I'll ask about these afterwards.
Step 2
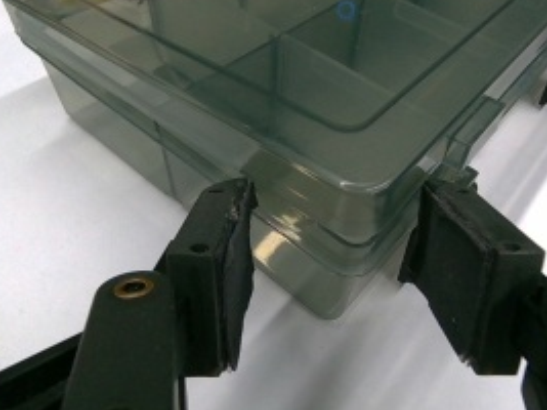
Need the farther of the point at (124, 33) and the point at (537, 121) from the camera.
point at (537, 121)

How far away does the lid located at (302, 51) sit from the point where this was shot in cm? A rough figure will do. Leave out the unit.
12

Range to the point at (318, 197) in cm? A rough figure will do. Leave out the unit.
8

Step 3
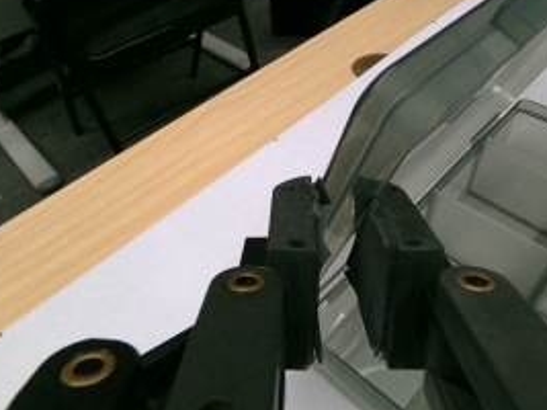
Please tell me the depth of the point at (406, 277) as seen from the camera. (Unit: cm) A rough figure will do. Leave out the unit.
8

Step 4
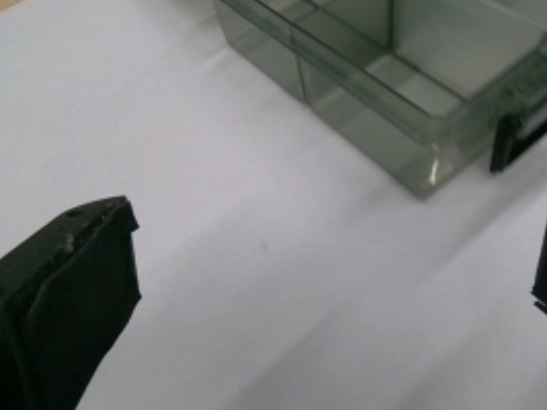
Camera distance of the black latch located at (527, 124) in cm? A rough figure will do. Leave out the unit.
13

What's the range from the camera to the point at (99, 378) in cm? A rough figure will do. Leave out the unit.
14

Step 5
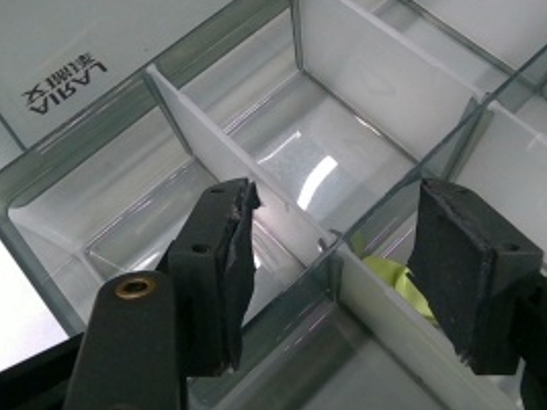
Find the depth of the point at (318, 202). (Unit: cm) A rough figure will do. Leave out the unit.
14

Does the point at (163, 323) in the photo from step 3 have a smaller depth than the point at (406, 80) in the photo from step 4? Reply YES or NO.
NO

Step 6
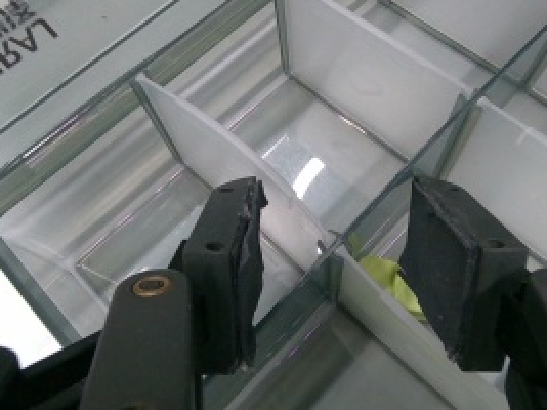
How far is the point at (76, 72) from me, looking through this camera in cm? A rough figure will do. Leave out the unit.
17

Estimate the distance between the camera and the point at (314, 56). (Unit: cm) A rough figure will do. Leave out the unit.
14

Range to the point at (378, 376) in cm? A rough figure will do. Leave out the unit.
11

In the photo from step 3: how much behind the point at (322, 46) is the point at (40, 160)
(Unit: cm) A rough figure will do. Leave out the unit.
89

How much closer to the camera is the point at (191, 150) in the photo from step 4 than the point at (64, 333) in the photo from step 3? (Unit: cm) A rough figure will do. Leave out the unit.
5

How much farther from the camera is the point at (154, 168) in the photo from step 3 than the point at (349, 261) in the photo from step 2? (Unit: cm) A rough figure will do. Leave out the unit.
26

